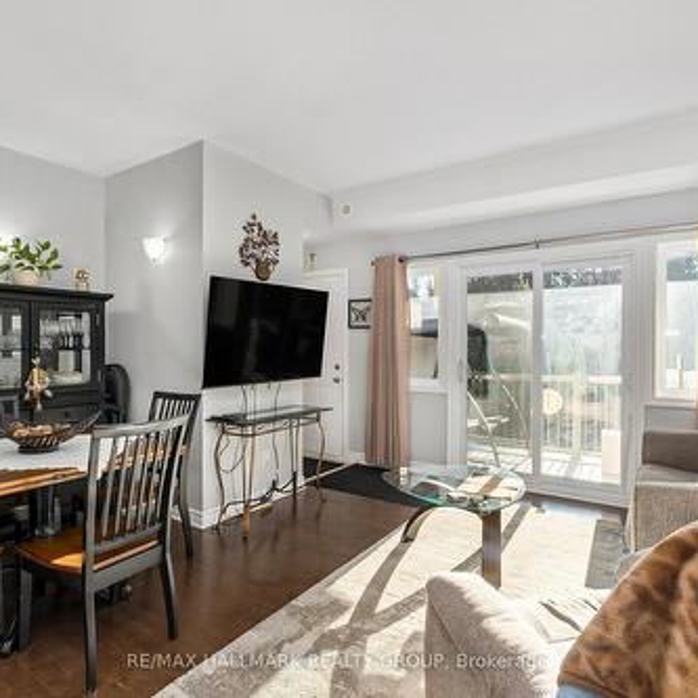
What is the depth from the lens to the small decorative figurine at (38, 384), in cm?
236.7
